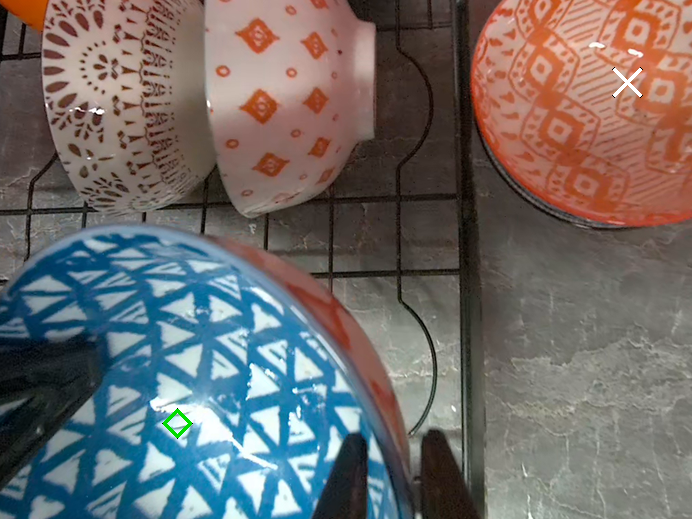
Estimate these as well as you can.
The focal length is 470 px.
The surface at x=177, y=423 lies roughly 85 mm from the fingertips.
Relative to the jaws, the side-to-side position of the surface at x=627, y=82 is 121 mm right.
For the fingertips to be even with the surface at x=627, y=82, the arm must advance 165 mm.
